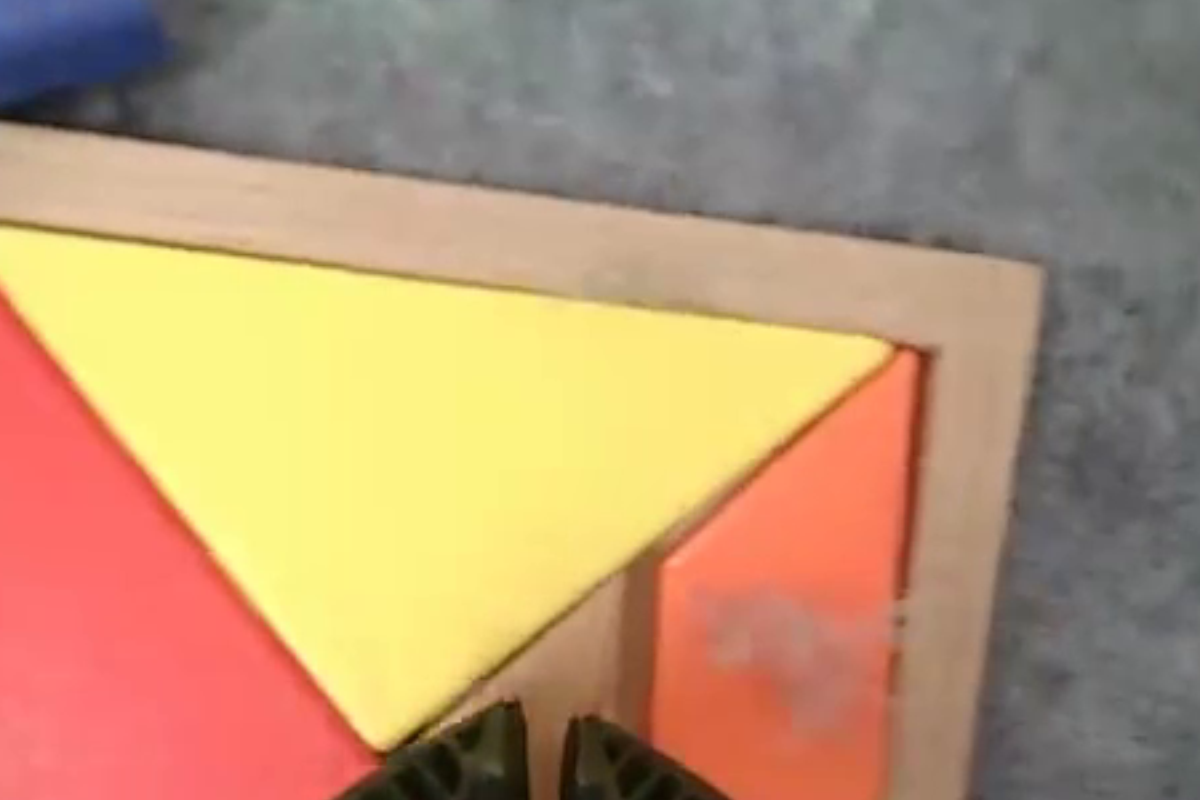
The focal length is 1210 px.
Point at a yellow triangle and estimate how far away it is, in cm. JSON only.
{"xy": [404, 444], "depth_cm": 12.8}
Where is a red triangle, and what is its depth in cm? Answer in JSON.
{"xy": [70, 716], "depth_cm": 12.7}
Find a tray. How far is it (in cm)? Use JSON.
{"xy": [548, 230], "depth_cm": 12.8}
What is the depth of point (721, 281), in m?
0.128
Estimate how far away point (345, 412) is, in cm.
12.7
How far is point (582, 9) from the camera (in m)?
0.132
